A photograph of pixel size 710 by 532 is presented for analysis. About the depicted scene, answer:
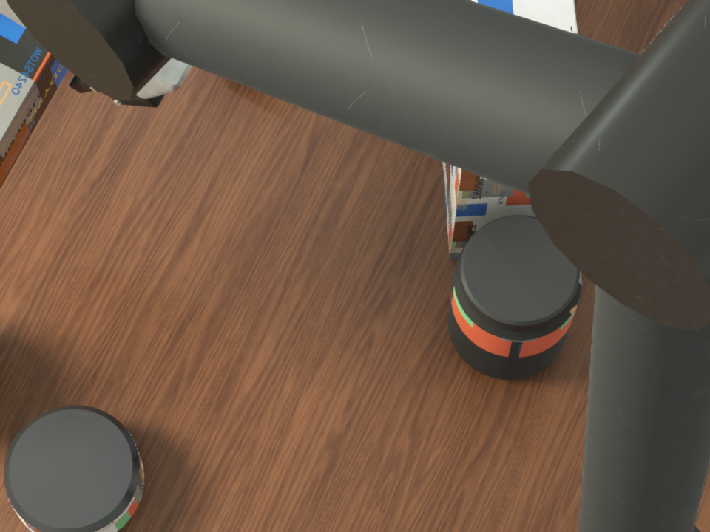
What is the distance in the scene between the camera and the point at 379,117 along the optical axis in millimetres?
678

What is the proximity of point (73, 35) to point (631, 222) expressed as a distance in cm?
27.5

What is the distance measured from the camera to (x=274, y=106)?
130.3 centimetres

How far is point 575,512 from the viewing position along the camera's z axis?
1196mm

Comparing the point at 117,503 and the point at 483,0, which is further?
the point at 117,503

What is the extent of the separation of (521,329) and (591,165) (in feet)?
1.830

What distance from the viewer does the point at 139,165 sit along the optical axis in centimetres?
128.7

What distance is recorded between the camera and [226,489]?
120.1 cm

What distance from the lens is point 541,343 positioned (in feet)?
3.827

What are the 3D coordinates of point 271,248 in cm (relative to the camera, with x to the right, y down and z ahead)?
(-5.6, -1.2, 126.4)

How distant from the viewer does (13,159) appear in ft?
3.591

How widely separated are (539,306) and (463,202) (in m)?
0.086

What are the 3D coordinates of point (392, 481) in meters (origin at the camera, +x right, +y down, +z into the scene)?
(0.024, 0.138, 1.204)

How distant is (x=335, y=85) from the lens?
26.94 inches

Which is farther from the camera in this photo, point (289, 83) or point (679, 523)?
point (679, 523)

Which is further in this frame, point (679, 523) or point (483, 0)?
point (483, 0)

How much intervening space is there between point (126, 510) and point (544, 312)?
0.941 feet
